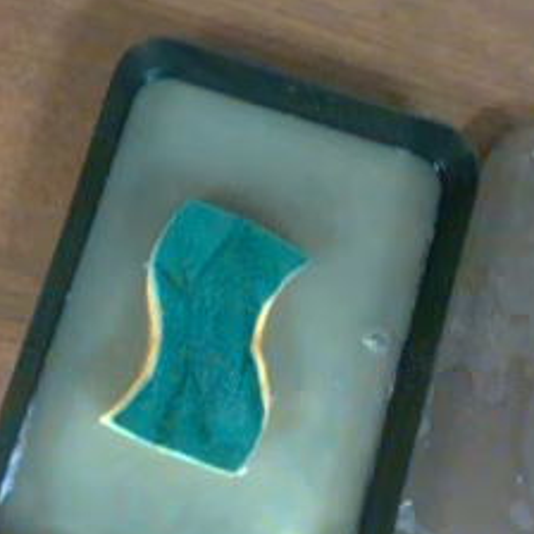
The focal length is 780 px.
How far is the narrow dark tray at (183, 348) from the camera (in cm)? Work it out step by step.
True span ≈ 19.4 cm
Edges: (36, 310), (419, 409)
Apparent span = √((419 − 36)² + (409 − 310)²) = 396 px
Depth = focal length × true span ÷ apparent span = 780 × 19.4 ÷ 396 = 38.2 cm
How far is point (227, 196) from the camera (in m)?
0.406
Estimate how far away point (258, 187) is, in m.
0.409
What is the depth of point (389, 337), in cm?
40.4
